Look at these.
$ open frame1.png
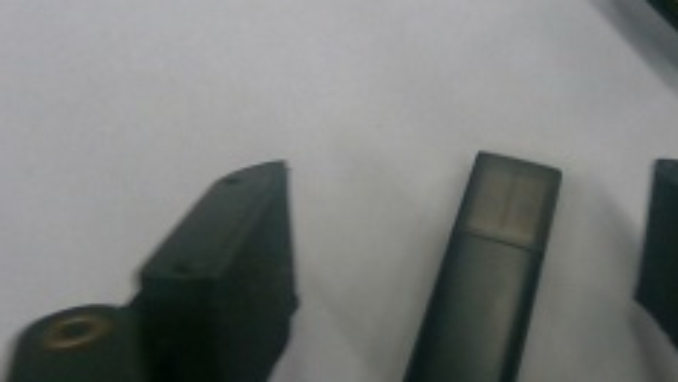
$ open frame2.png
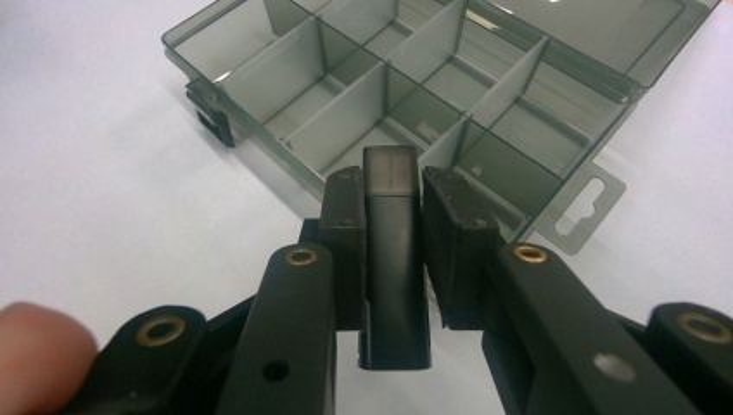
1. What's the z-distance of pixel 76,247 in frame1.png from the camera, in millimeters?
130 millimetres
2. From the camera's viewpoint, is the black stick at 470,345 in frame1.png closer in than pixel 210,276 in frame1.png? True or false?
false
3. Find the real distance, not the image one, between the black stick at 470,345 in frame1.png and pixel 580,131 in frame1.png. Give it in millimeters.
47 millimetres
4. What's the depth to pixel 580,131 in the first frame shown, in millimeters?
115 millimetres
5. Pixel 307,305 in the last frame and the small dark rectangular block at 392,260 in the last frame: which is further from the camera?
the small dark rectangular block at 392,260 in the last frame
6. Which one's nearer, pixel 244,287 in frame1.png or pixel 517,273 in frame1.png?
pixel 244,287 in frame1.png
